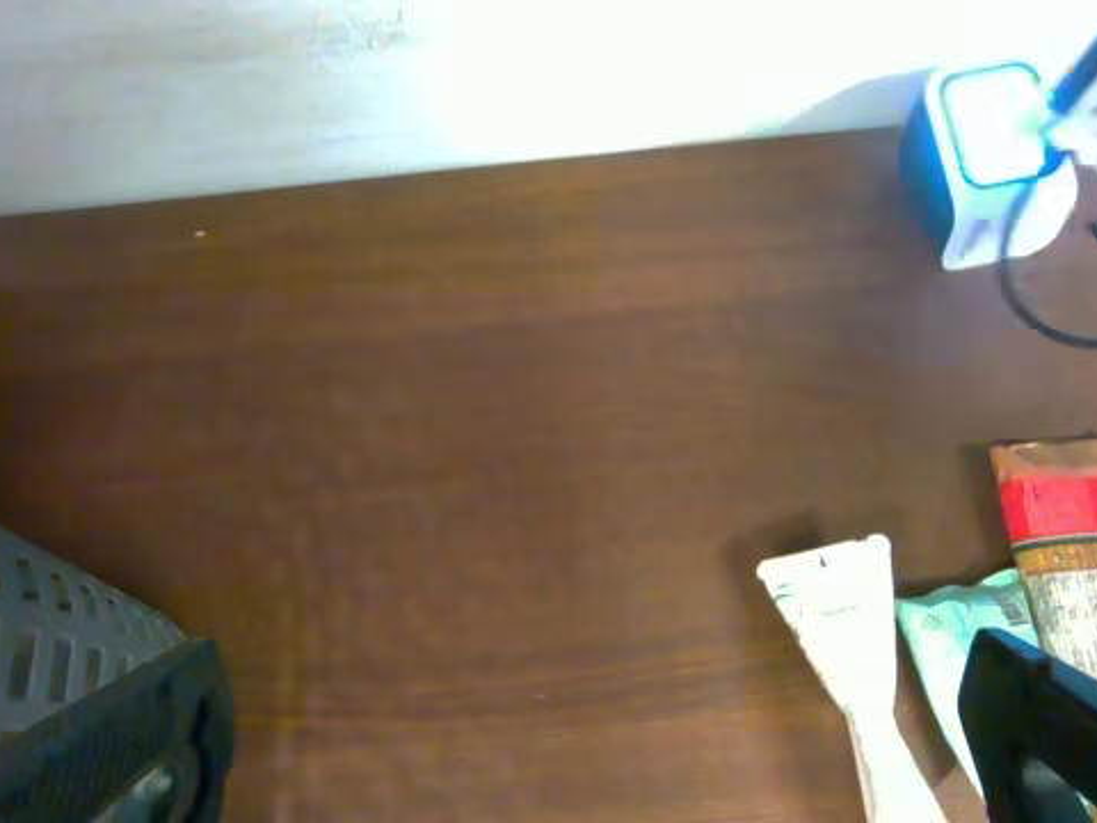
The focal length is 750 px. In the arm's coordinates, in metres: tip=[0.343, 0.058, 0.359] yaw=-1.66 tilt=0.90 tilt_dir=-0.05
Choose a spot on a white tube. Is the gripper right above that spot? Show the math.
White tube: at (830, 584)
Spot straight below the gripper: (629, 742)
Offset right in the image ≈ 0.119 m
Offset up in the image ≈ 0.086 m
Image right, in the arm's axes = (cos(yaw), sin(yaw)) = (cos(-1.66), sin(-1.66)) = (-0.089, -0.996)
Image up, in the arm's axes = (-sin(yaw), cos(yaw)) = (0.996, -0.089)
Move = offset right × image right + offset up × image up = 0.119 × (-0.089, -0.996) + 0.086 × (0.996, -0.089) = (0.075, -0.126) m
Target = tip + move = (0.343, 0.058) + (0.075, -0.126) = (0.418, -0.068) m
Distance to move = √(0.075² + (-0.126)²) = 0.147 m
Lined up (within 0.02 m)? 0.147 ≥ 0.02, so no
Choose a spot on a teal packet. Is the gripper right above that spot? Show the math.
Teal packet: at (942, 618)
Spot straight below the gripper: (629, 742)
Offset right in the image ≈ 0.184 m
Offset up in the image ≈ 0.068 m
Image right, in the arm's axes = (cos(yaw), sin(yaw)) = (cos(-1.66), sin(-1.66)) = (-0.089, -0.996)
Image up, in the arm's axes = (-sin(yaw), cos(yaw)) = (0.996, -0.089)
Move = offset right × image right + offset up × image up = 0.184 × (-0.089, -0.996) + 0.068 × (0.996, -0.089) = (0.051, -0.189) m
Target = tip + move = (0.343, 0.058) + (0.051, -0.189) = (0.394, -0.131) m
Distance to move = √(0.051² + (-0.189)²) = 0.196 m
Lined up (within 0.02 m)? 0.196 ≥ 0.02, so no
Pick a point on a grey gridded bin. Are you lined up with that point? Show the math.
Grey gridded bin: at (1, 632)
Spot straight below the gripper: (629, 742)
Offset right in the image ≈ -0.232 m
Offset up in the image ≈ 0.030 m
Image right, in the arm's axes = (cos(yaw), sin(yaw)) = (cos(-1.66), sin(-1.66)) = (-0.089, -0.996)
Image up, in the arm's axes = (-sin(yaw), cos(yaw)) = (0.996, -0.089)
Move = offset right × image right + offset up × image up = -0.232 × (-0.089, -0.996) + 0.030 × (0.996, -0.089) = (0.051, 0.228) m
Target = tip + move = (0.343, 0.058) + (0.051, 0.228) = (0.394, 0.286) m
Distance to move = √(0.051² + 0.228²) = 0.234 m
Lined up (within 0.02 m)? 0.234 ≥ 0.02, so no
